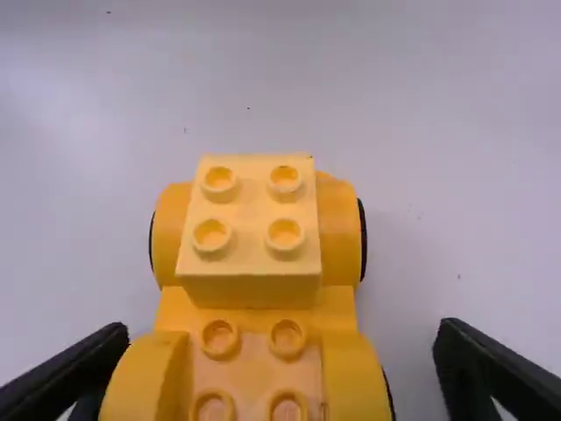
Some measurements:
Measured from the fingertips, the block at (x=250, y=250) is 1.4 inches away.
